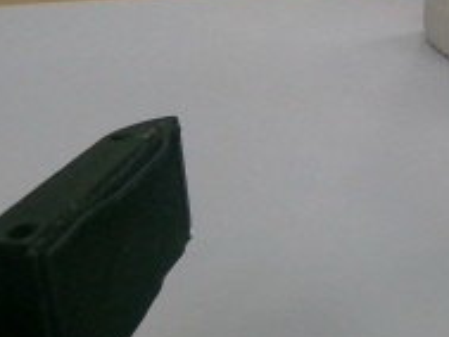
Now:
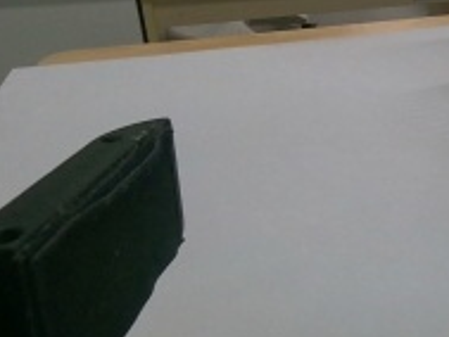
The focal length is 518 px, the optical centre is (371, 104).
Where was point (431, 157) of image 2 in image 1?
[370, 113]
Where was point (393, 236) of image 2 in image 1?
[318, 196]
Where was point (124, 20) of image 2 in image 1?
out of view
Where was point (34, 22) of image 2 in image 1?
out of view
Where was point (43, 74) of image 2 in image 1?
out of view
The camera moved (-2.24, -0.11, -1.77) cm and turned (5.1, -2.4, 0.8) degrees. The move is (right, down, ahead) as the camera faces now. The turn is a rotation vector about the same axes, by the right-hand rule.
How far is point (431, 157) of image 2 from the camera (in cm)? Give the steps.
Same point in image 1: (370, 113)
Lens distortion: small
Without the rotation = (370, 113) rotated by (-5.1, 2.4, -0.8) degrees = (392, 159)
Parallax in x = 392 - 431 = -39 px
Pixels from centre = 392 - 371 = 21 px
Depth = (focal length * move right - pixels from centre * move ahead) / parallax = (518 * (-2.24) - 21 * (-1.77)) / (-39) = (-1160.32 - (-37.17)) / (-39) = -1123.15 / (-39) = 28.8 cm
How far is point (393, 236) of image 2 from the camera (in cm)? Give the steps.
Same point in image 1: (318, 196)
Lens distortion: small
Without the rotation = (318, 196) rotated by (-5.1, 2.4, -0.8) degrees = (341, 245)
Parallax in x = 341 - 393 = -52 px
Pixels from centre = 341 - 371 = -30 px
Depth = (focal length * move right - pixels from centre * move ahead) / parallax = (518 * (-2.24) - (-30) * (-1.77)) / (-52) = (-1160.32 - 53.1) / (-52) = -1213.42 / (-52) = 23.3 cm
